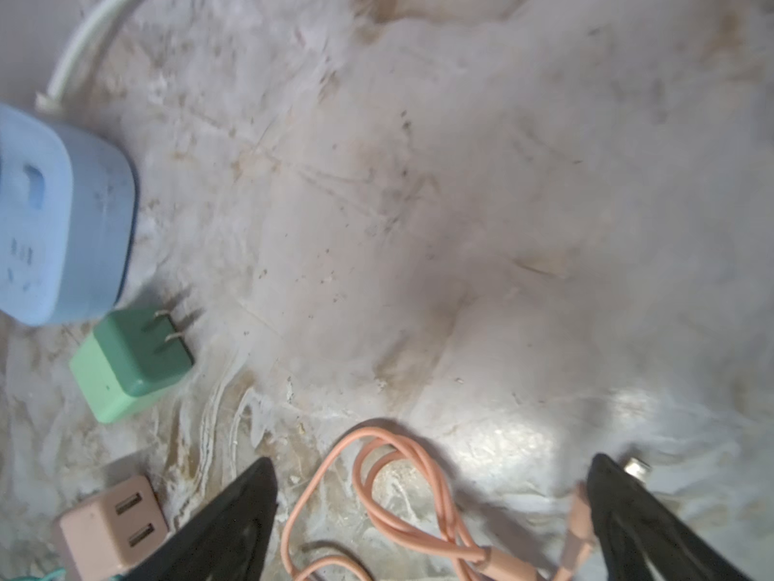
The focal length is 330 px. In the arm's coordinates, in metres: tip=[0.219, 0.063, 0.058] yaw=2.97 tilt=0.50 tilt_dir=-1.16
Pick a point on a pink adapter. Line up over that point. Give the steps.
Pink adapter: pixel (109, 528)
Where the gripper would land: (467, 410)
Error right in the image ~ -0.187 m
Error up in the image ~ -0.074 m
Image right, in the arm's axes = (cos(yaw), sin(yaw)) = (cos(2.97), sin(2.97)) = (-0.985, 0.171)
Image up, in the arm's axes = (-sin(yaw), cos(yaw)) = (-0.171, -0.985)
Move = error right * image right + error up * image up = -0.187 * (-0.985, 0.171) + (-0.074) * (-0.171, -0.985) = (0.197, 0.041) m
Goal = tip + move = (0.219, 0.063) + (0.197, 0.041) = (0.416, 0.104) m
Distance to move = sqrt(0.197**2 + 0.041**2) = 0.201 m
Already lined up (within 0.02 m)? 0.201 >= 0.02, so no
